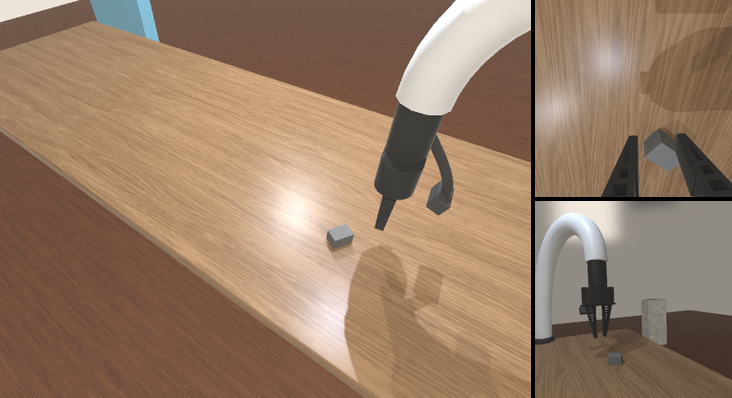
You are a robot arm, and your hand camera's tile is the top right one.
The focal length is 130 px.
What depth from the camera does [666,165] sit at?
0.499ft

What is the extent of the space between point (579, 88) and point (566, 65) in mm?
25

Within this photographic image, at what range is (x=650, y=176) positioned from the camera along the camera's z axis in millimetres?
197

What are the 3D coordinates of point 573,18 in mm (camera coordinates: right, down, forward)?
(-51, -69, 117)

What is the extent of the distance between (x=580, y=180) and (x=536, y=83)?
155 mm

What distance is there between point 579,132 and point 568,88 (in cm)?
5.8

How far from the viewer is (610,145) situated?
6.87 inches

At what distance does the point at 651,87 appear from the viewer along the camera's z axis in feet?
0.46

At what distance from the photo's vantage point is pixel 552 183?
210 mm

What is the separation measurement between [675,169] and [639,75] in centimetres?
14.9

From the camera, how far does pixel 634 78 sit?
0.14 m

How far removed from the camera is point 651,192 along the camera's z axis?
0.21 meters

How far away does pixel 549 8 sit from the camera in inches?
4.51

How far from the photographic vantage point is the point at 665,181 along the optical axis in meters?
0.20

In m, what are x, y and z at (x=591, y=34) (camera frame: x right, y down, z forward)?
(-0.037, -0.057, 0.121)

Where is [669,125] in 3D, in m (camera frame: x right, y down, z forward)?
(0.045, 0.032, 0.158)
